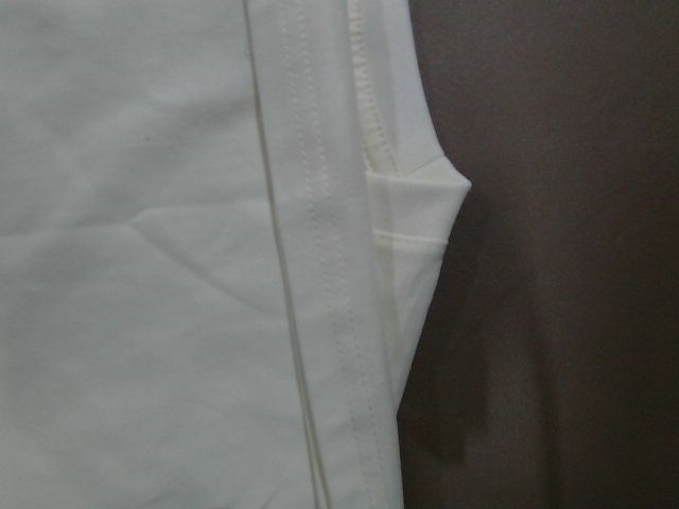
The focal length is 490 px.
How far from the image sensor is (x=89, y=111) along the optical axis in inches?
6.81

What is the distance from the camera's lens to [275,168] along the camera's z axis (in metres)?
0.173

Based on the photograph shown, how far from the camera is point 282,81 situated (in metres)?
0.174

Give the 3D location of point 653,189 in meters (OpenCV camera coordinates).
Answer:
(0.115, -0.024, 0.181)

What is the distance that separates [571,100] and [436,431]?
13.1 cm

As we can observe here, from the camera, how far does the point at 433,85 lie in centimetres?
17.9

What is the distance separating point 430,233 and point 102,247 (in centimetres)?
11.6

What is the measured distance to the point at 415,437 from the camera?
7.05 inches

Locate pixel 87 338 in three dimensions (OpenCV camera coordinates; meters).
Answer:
(-0.089, 0.030, 0.171)

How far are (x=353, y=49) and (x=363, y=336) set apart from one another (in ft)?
0.338

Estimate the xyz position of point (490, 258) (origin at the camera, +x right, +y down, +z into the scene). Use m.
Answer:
(0.055, 0.002, 0.179)

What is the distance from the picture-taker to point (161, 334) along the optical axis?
0.172 metres

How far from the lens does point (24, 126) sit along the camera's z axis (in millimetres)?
172

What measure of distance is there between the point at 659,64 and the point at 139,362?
0.713 ft

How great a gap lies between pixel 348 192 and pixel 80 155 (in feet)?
0.313

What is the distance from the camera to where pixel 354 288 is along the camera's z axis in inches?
6.83

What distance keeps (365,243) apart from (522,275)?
0.059 metres

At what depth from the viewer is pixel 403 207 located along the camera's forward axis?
0.577 feet
